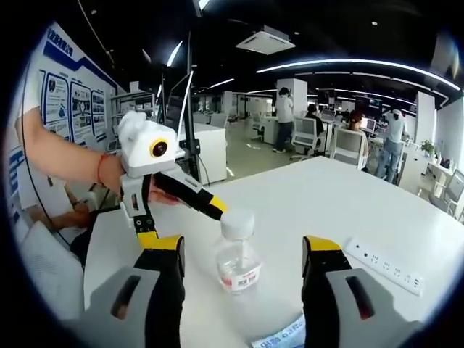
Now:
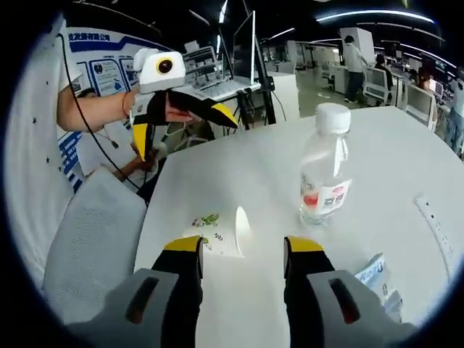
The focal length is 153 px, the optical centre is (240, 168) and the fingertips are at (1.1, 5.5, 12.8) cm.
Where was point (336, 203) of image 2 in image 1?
[250, 281]
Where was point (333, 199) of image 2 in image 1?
[246, 280]
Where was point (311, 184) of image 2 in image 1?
[223, 273]
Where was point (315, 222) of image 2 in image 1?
[235, 294]
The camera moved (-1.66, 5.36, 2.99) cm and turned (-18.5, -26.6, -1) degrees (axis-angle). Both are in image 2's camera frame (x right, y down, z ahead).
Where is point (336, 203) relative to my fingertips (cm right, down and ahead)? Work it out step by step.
Same point in image 1: (250, 281)
Lens distortion: too large to triangulate
Depth by eye ≈ 14.0 cm
Right of the camera ≈ 10.5 cm
Down from the camera ≈ 3.8 cm
Offset = (right, down, depth) − fingertips = (10.5, 3.8, 14.0) − (1.1, 5.5, 12.8) = (9.4, -1.7, 1.2) cm
Is that point where the fingertips would close? no
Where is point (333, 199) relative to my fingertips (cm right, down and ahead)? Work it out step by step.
Same point in image 1: (246, 280)
Lens distortion: too large to triangulate
Depth by eye ≈ 13.5 cm
Right of the camera ≈ 9.7 cm
Down from the camera ≈ 3.1 cm
Offset = (right, down, depth) − fingertips = (9.7, 3.1, 13.5) − (1.1, 5.5, 12.8) = (8.6, -2.4, 0.7) cm
Is that point where the fingertips would close? no
